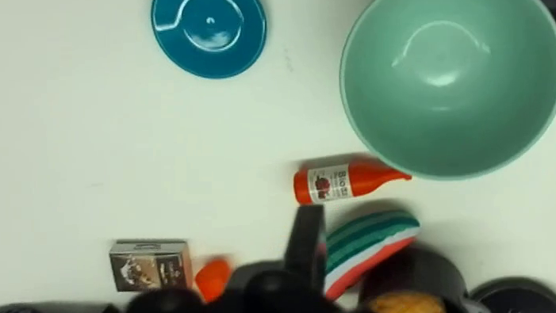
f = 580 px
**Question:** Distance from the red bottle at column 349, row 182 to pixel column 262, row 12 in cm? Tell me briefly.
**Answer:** I'd say 16.9 cm.

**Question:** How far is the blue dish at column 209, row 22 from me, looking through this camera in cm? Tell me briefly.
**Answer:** That's 50.7 cm.

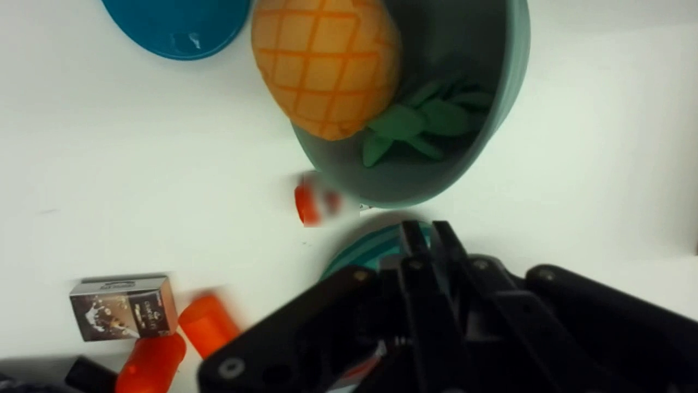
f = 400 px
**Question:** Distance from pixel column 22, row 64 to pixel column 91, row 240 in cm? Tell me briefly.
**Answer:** I'd say 14.0 cm.

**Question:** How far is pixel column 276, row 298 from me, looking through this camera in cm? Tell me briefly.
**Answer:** That's 36.5 cm.

